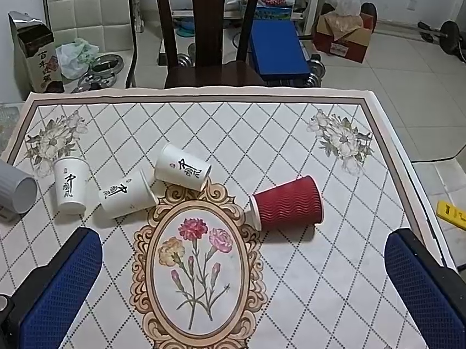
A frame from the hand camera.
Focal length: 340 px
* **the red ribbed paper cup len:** 11.5 cm
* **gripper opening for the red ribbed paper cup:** 7.2 cm
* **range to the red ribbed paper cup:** 53.8 cm
